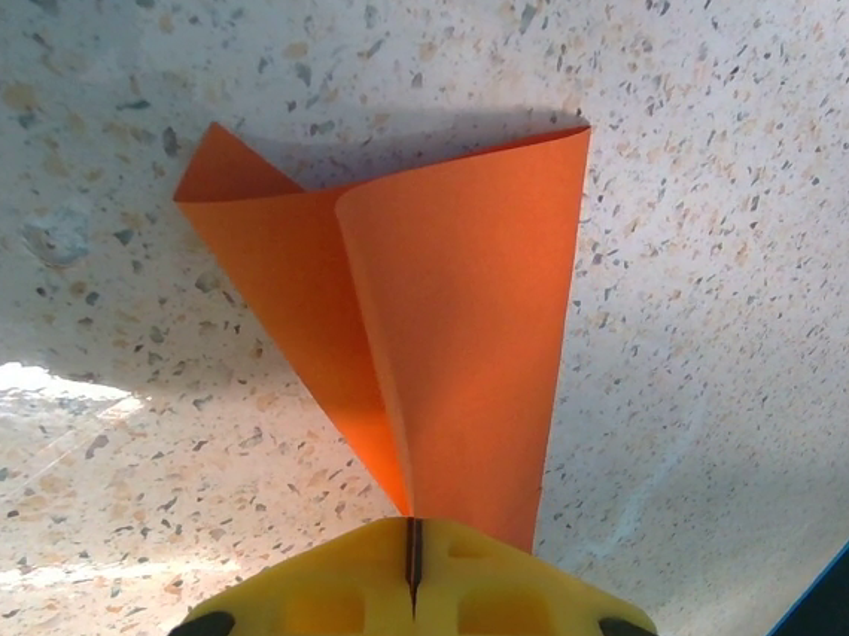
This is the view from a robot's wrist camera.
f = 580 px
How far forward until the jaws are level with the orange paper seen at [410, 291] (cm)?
3.0 cm

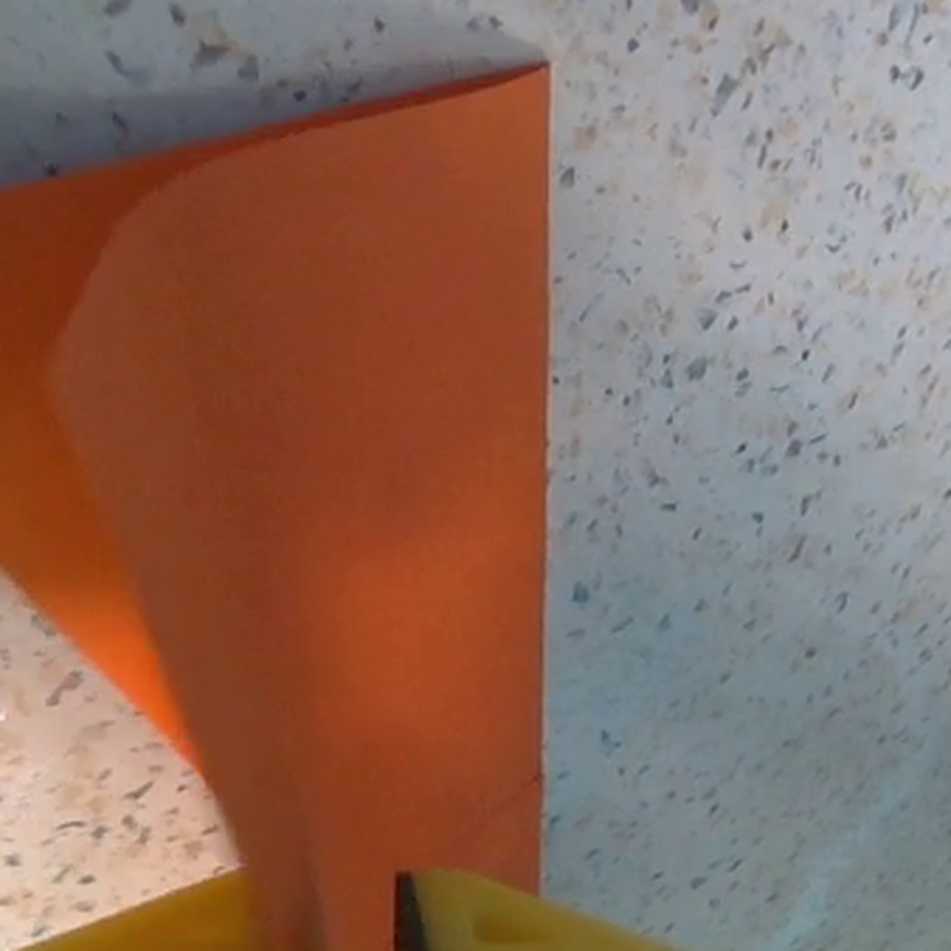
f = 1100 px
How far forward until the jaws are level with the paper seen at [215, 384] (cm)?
3.5 cm

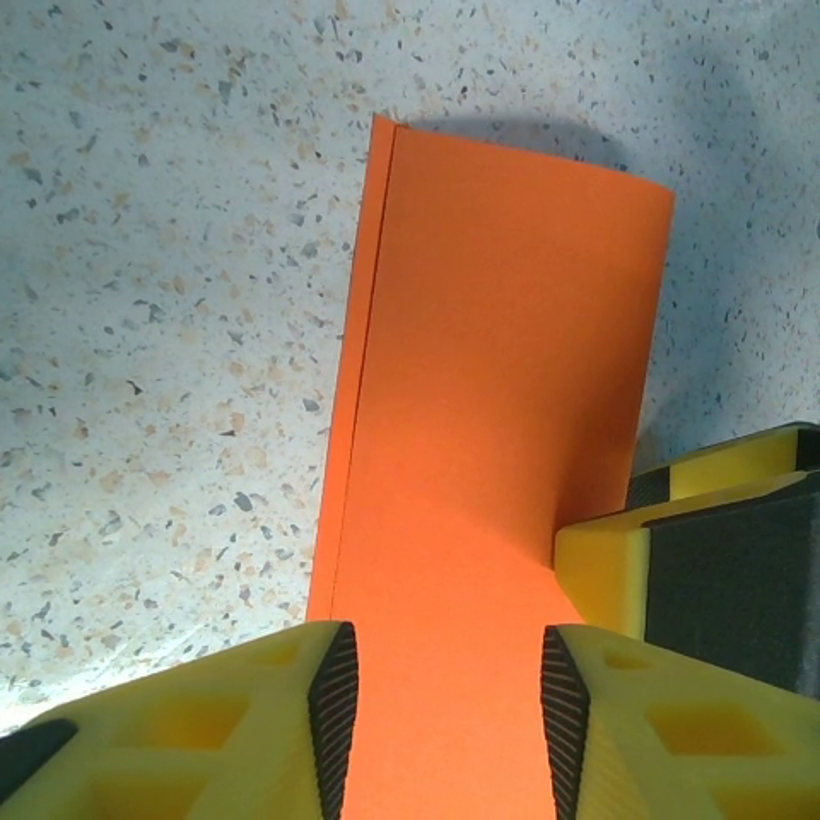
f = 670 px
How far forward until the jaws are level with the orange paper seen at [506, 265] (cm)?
9.6 cm

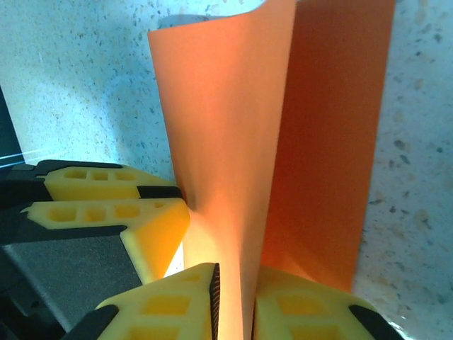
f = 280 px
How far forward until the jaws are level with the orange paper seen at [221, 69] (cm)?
3.6 cm

